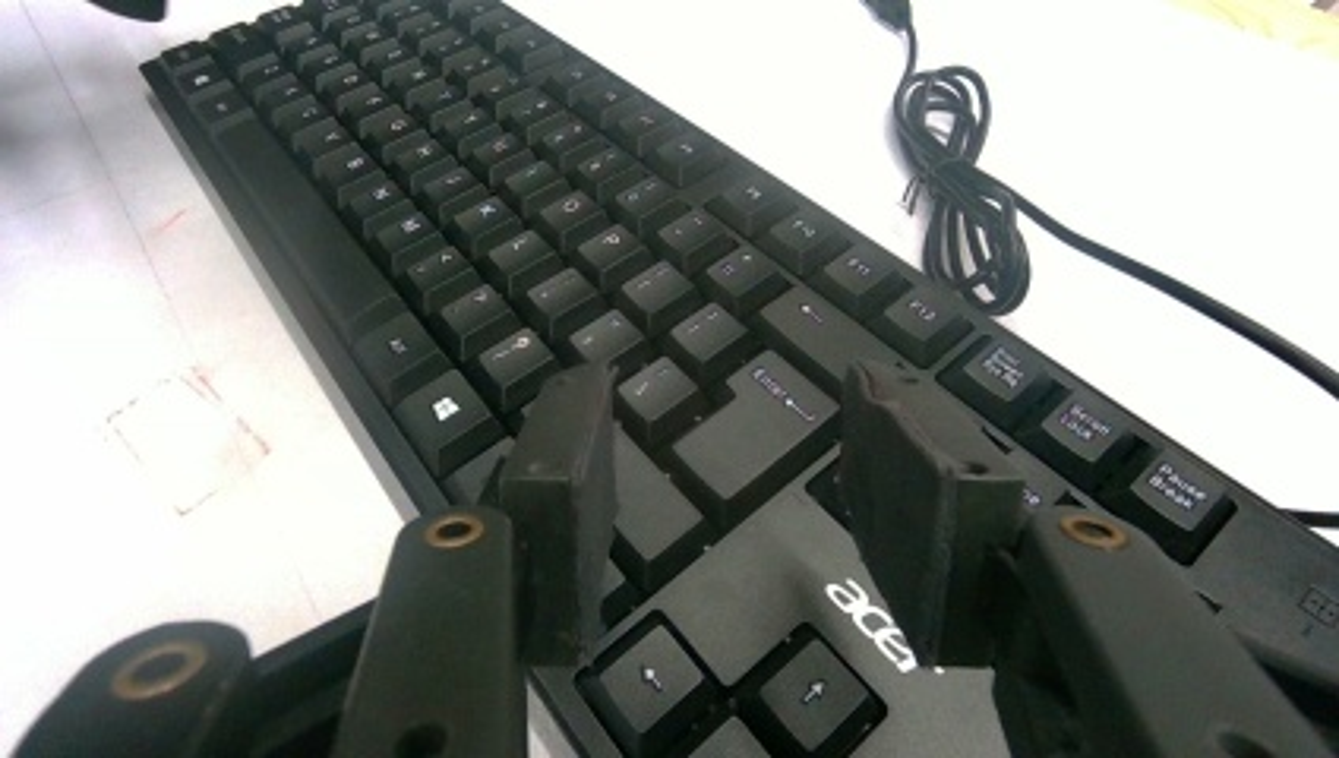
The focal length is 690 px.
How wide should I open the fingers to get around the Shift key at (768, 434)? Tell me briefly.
Looks like 2.0 cm.
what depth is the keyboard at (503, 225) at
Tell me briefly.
About 18.5 cm from the camera.
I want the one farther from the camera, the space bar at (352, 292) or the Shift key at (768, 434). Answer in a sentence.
The space bar is deeper.
